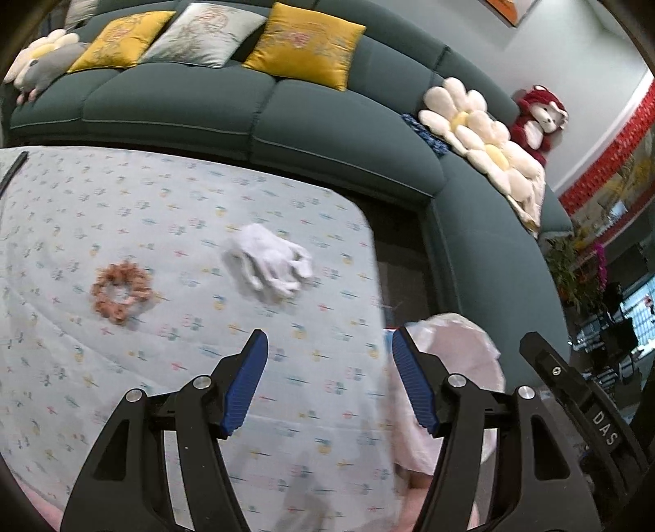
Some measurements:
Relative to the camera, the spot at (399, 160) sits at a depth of 31.0 in.
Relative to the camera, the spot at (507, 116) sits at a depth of 43.7 in.
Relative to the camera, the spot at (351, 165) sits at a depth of 30.3 in.
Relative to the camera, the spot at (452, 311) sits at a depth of 26.2 in.
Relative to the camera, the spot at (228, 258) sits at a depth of 11.8 in.
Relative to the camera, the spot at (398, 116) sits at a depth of 37.5 in.
